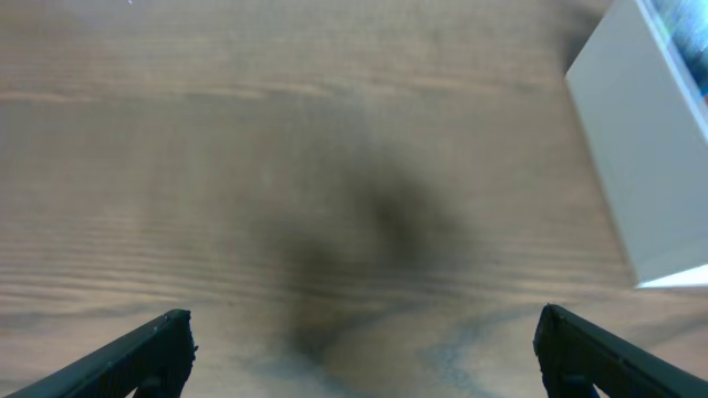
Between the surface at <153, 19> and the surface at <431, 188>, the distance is 33.9 cm.
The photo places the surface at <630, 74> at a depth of 23.9 cm.
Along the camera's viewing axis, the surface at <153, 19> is 37.3 cm out.
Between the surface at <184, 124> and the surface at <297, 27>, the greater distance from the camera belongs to the surface at <297, 27>.
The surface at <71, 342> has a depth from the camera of 23.9 cm.
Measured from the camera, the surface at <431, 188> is 27.8 cm away.
